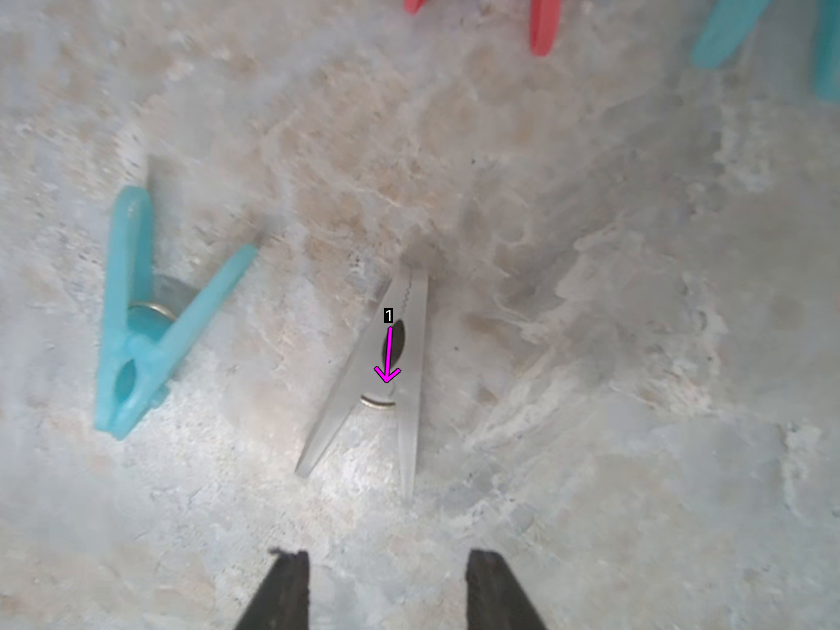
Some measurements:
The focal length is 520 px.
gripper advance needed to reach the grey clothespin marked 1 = 4cm
